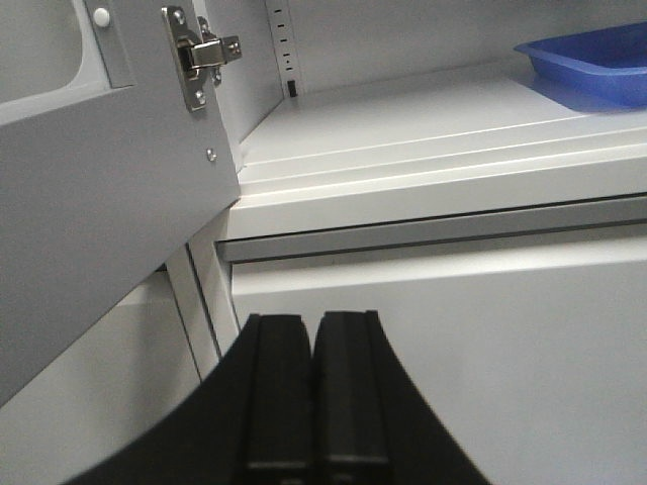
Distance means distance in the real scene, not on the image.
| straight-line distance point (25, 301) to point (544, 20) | 72.3 centimetres |
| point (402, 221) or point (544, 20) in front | point (402, 221) |
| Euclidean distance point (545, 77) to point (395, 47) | 25.6 centimetres |
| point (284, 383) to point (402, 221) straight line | 26.1 centimetres |
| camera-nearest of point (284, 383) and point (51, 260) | point (284, 383) |
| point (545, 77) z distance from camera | 51.2 centimetres |
